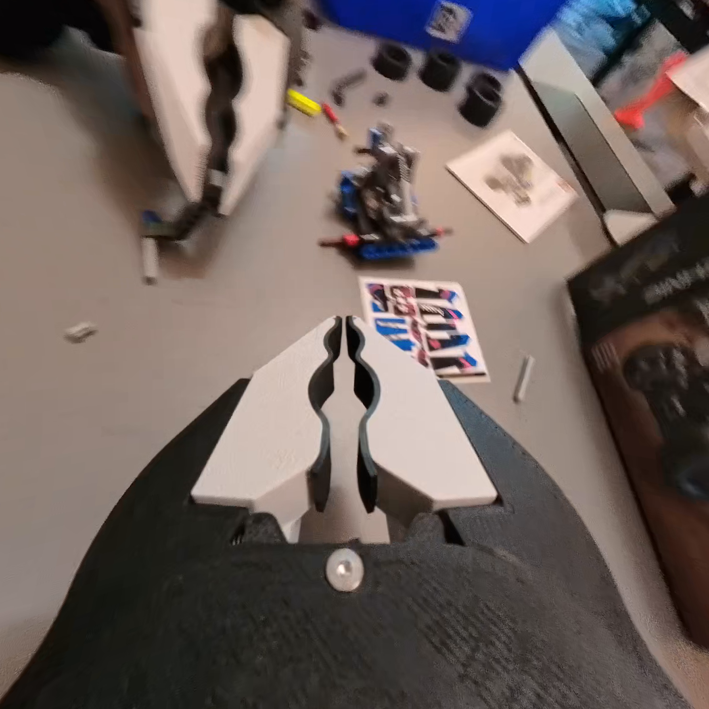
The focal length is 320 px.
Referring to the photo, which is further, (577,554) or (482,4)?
(482,4)

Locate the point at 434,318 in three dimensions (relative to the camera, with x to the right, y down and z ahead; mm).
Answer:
(56, -26, 230)

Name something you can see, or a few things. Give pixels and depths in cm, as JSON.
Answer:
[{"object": "beam", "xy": [194, 218], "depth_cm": 16.0}, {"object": "loose grey axle", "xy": [524, 378], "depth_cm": 23.3}, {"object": "booklet", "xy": [511, 185], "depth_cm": 32.6}, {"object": "blue bin", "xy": [437, 8], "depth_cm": 34.9}]

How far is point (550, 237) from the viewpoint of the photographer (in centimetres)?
31.6

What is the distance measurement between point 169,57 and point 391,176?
0.134 meters

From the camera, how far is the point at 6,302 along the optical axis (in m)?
0.146

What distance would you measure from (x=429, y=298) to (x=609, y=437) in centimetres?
16.4

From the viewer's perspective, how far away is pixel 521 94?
42.7 cm

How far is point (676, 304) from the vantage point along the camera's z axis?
21.0 centimetres

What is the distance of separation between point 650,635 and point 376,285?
26.1 centimetres

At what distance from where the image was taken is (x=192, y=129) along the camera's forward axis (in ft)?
0.435

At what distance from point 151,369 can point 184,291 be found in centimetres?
4.9

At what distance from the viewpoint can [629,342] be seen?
232 mm

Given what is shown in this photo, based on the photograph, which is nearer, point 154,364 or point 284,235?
point 154,364

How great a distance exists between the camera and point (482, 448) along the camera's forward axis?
75 mm

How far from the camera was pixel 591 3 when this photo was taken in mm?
3452

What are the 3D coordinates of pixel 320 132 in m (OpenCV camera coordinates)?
(-0.029, -0.191, 0.268)

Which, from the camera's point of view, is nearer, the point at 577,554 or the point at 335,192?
the point at 577,554
